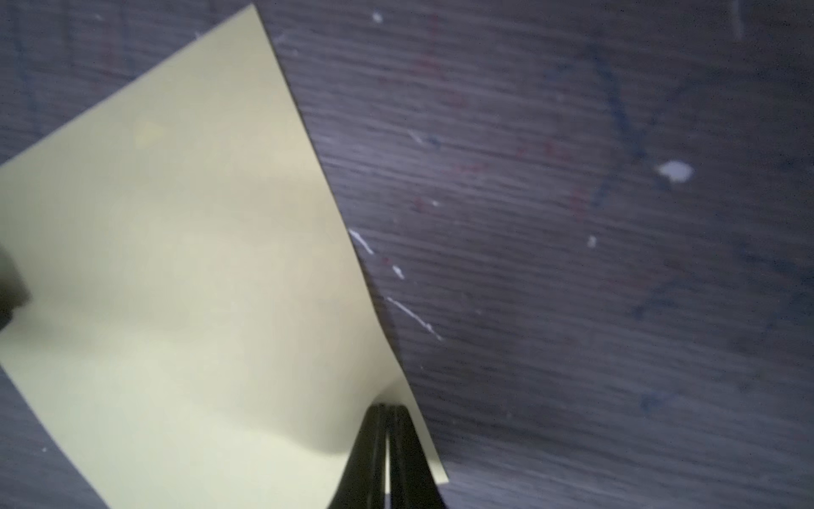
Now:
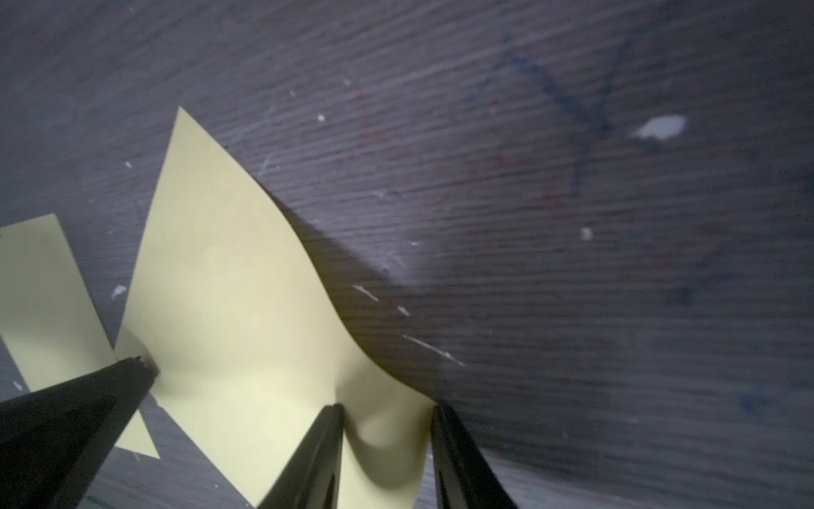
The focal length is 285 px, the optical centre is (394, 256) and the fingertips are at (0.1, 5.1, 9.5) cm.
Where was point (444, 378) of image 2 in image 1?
[417, 350]
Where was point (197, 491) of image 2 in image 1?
[7, 458]
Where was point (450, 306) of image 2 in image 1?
[449, 277]
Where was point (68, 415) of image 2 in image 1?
out of view
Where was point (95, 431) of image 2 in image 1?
out of view
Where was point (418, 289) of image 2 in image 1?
[422, 252]
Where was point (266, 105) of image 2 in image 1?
out of view
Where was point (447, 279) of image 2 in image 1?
[455, 250]
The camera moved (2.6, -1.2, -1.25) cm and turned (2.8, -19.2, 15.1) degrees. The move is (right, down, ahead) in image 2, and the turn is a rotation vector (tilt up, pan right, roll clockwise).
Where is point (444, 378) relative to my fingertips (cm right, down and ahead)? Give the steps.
Same point in image 1: (417, 350)
Lens distortion: small
Without the rotation = (417, 350) rotated by (-2.8, 19.2, -15.1) degrees = (550, 353)
Shift in x = 550 − 444 = 106 px
Pixels from centre = 550 − 394 = 156 px
Depth = (focal length × move right − pixels from centre × move ahead) / shift = (285 × 2.6 − 156 × (-1.25)) / 106 = (741 − (-195)) / 106 = 936 / 106 = 8.8 cm
Right of the camera ≈ 1.6 cm
Down from the camera ≈ 3.5 cm
From the fingertips = (right, down, depth) − fingertips = (1.6, 3.5, 8.8) − (0.1, 5.1, 9.5) = (1.5, -1.6, -0.7) cm
Would the fingertips close on that exact spot? maybe
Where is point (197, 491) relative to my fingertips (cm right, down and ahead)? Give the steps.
Same point in image 1: (7, 458)
Lens distortion: small, but non-square pixels can throw off triangulation
Depth by eye ≈ 17.0 cm
Right of the camera ≈ -11.8 cm
Down from the camera ≈ 13.1 cm
From the fingertips = (right, down, depth) − fingertips = (-11.8, 13.1, 17.0) − (0.1, 5.1, 9.5) = (-11.9, 8.0, 7.5) cm
Would the fingertips close on that exact spot? no
